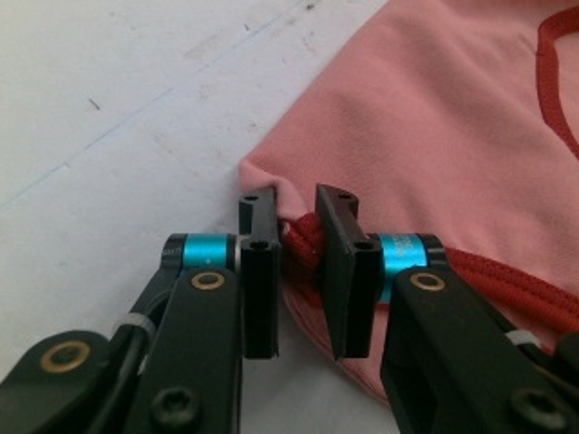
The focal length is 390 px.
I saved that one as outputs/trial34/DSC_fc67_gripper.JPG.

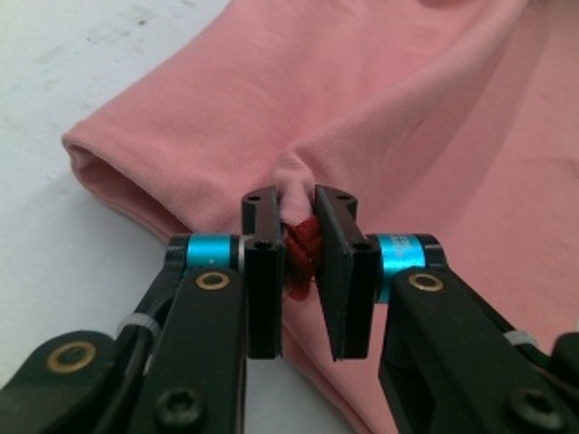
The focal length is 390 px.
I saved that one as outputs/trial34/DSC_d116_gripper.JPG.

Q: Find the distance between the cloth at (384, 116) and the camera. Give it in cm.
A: 17cm, roughly.
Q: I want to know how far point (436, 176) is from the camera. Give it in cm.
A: 18cm from the camera.
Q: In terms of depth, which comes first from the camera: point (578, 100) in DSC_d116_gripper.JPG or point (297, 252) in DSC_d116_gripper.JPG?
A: That's point (297, 252) in DSC_d116_gripper.JPG.
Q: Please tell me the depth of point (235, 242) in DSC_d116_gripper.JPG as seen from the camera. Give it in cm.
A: 8cm, roughly.
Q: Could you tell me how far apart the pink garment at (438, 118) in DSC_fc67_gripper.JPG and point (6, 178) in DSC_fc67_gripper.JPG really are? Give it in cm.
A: Estimated: 13cm.
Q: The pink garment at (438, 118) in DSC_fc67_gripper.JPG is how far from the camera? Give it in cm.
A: Approximately 12cm.
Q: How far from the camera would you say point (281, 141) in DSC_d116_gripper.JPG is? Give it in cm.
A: Estimated at 16cm.
